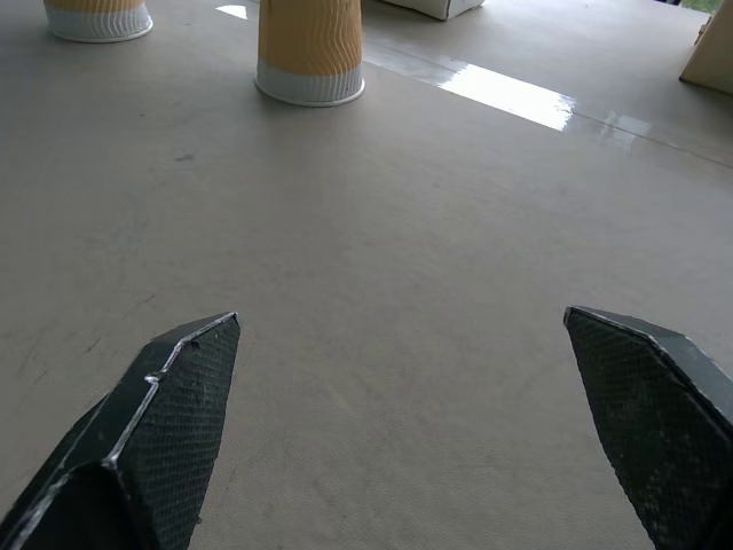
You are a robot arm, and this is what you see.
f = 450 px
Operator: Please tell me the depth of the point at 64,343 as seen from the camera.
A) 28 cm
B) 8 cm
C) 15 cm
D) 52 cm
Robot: C)
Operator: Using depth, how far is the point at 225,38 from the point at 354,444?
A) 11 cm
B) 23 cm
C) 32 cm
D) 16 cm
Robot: C)
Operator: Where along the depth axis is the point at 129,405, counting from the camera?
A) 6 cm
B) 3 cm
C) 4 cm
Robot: A)
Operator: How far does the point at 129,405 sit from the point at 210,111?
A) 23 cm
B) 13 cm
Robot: A)
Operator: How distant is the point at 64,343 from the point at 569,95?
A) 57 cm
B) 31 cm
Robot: B)
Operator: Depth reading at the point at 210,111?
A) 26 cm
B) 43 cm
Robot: A)
